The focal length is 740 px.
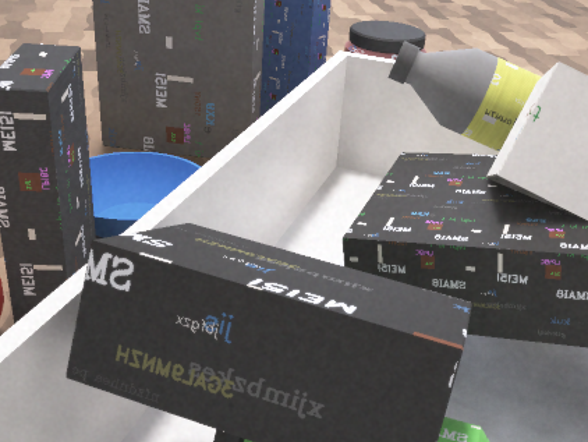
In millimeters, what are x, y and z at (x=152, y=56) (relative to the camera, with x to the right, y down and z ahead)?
(-138, -160, 736)

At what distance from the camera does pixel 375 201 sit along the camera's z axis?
464mm

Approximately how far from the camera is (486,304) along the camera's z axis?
40.7 centimetres

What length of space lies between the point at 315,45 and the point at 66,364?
1.725 ft

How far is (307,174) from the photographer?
675 mm

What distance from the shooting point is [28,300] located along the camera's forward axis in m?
0.490

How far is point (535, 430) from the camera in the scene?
17.18 inches

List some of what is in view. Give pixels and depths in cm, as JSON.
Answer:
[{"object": "box", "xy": [177, 31], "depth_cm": 72.1}]

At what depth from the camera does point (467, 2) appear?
1574 millimetres

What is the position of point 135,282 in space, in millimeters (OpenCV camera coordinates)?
(-64, 25, 301)

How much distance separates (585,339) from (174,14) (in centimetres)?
49.2

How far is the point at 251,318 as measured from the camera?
28.9 centimetres

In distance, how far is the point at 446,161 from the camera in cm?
51.6
